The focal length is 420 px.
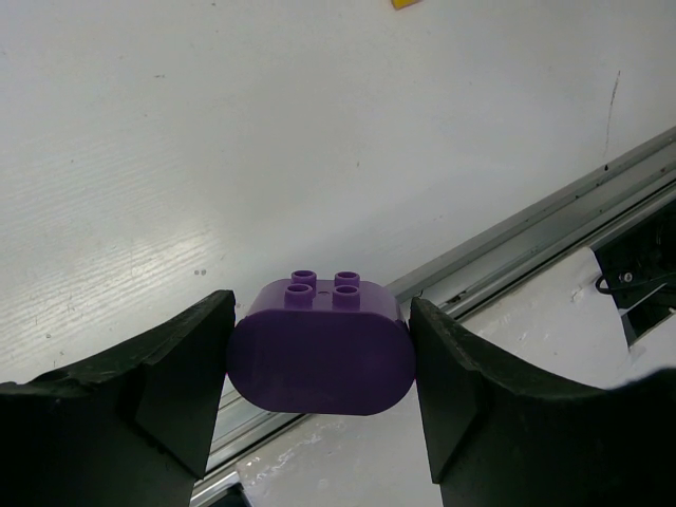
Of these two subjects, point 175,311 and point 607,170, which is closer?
point 175,311

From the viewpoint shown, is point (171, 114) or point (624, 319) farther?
point (624, 319)

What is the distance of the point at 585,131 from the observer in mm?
442

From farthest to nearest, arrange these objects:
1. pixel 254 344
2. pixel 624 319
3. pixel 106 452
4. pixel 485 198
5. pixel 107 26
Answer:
1. pixel 624 319
2. pixel 485 198
3. pixel 107 26
4. pixel 254 344
5. pixel 106 452

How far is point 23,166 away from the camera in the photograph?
0.301m

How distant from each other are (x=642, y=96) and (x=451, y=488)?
544mm

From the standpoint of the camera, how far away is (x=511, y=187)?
0.415 meters

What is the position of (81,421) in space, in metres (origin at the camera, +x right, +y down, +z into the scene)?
(-0.038, 0.024, 0.061)

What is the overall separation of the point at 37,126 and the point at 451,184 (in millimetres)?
345

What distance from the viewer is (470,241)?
1.321 ft

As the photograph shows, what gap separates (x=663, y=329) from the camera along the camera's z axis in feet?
1.531

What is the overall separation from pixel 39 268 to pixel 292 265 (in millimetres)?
188

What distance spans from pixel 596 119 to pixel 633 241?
5.41 inches

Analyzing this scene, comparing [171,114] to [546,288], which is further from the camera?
[546,288]

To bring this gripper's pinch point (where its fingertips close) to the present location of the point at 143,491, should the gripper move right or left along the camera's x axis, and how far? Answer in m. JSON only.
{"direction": "left", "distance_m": 0.033}

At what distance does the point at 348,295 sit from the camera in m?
0.134

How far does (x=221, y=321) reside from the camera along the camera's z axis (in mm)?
131

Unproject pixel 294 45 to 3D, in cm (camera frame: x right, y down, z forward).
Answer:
(-3.8, -18.4, 35.8)

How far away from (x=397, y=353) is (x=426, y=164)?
0.291m

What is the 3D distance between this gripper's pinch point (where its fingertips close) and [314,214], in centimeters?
21.7

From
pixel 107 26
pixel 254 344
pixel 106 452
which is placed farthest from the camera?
pixel 107 26

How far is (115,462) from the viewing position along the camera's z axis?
7.1 centimetres

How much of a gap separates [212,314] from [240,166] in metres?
0.242

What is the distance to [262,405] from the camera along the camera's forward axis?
0.453 feet

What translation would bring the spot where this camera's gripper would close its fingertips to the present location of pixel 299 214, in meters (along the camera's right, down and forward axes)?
(-0.027, -0.053, 0.206)

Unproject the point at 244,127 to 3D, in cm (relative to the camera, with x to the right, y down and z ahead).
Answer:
(-7.8, -10.9, 34.5)

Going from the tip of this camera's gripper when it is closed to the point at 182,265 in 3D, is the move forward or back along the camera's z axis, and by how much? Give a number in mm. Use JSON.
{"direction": "forward", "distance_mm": 179}
